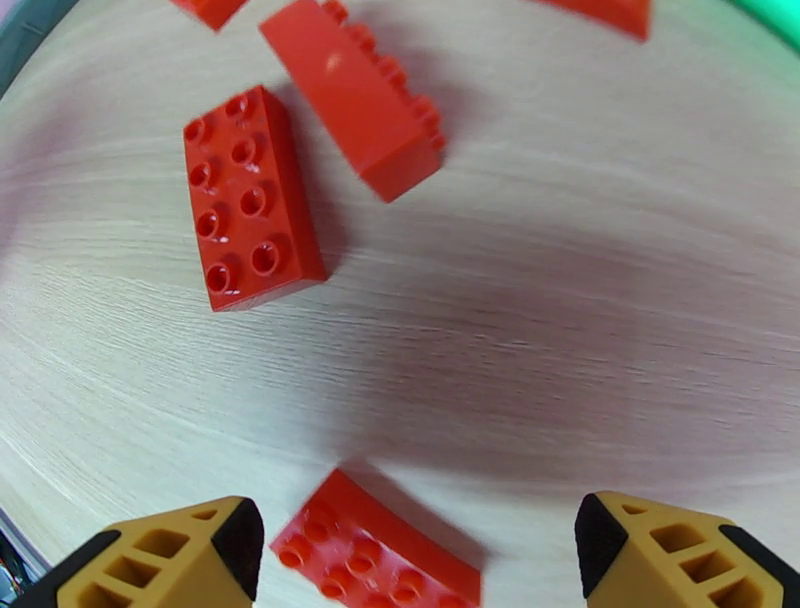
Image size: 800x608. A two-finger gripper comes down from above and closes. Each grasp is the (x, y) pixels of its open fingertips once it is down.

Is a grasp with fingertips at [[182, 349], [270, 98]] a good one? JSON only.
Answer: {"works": false, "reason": "slips"}

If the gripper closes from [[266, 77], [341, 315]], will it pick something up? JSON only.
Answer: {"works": false, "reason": "blocked"}

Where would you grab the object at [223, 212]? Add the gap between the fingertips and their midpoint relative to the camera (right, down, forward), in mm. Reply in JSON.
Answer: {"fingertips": [[240, 88], [290, 339]], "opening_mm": 89, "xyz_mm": [-48, -36, 121]}

